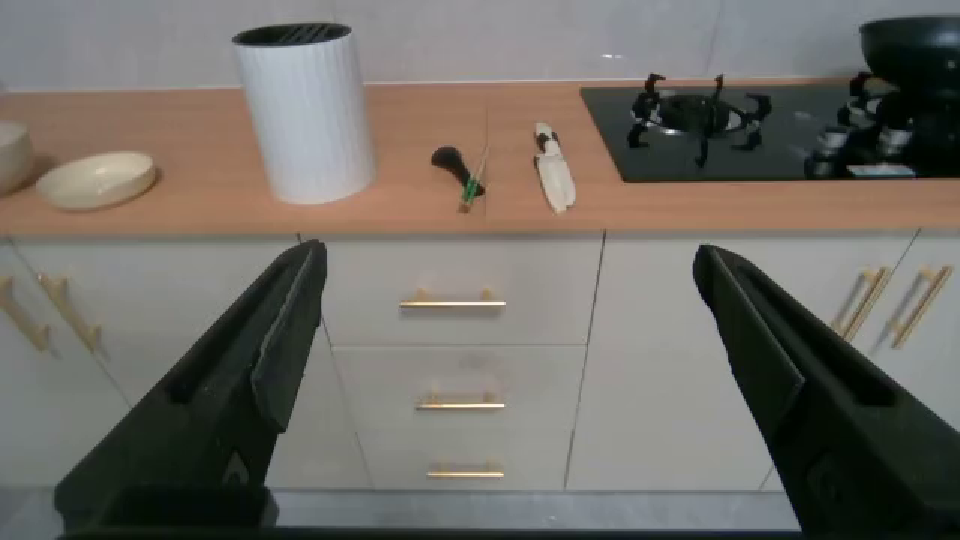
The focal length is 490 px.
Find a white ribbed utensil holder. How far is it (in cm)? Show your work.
Position in the image: (297, 62)
Edge pixels: (254, 121), (364, 102)
Size in pixels = √((364 − 254)² + (121 − 102)²) = 112 px
Real size ≈ 13.0 cm
Depth = focal length × real size / size in pixels = 490 × 13.0 / 112 = 56.9 cm
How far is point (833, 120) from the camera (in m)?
0.829
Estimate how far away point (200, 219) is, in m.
0.589
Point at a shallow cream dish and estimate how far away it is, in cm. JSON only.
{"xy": [78, 189], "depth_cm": 66.6}
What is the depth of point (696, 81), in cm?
100.9
